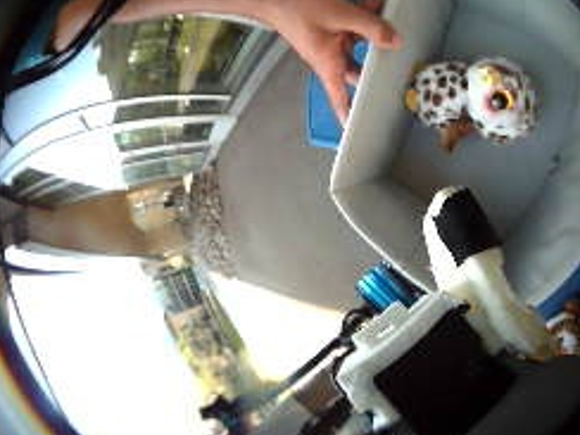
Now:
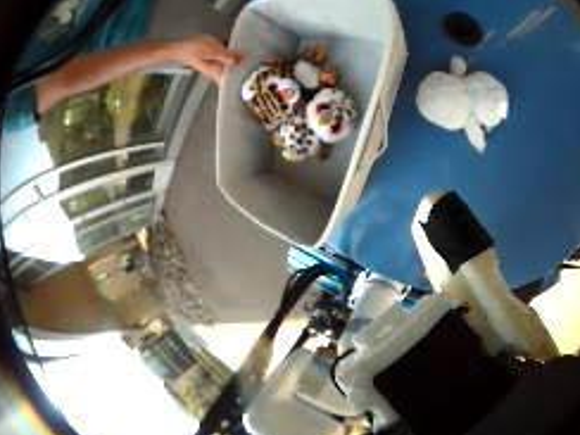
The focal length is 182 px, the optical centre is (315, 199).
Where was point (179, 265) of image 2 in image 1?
[216, 216]
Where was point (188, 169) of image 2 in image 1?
[249, 130]
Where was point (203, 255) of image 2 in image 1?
[243, 215]
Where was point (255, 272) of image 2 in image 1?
[291, 248]
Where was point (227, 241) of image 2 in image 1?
[271, 210]
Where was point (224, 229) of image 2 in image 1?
[272, 198]
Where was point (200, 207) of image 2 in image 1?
[253, 170]
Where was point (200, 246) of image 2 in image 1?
[243, 205]
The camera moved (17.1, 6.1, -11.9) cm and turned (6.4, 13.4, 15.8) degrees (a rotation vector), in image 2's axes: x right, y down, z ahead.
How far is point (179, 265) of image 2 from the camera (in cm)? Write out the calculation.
Match in image 1: (216, 216)
Lens distortion: too large to triangulate
Estimated depth ≈ 361.1 cm
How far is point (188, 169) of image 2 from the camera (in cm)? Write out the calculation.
Match in image 1: (249, 130)
Lens distortion: too large to triangulate
Estimated depth ≈ 222.0 cm
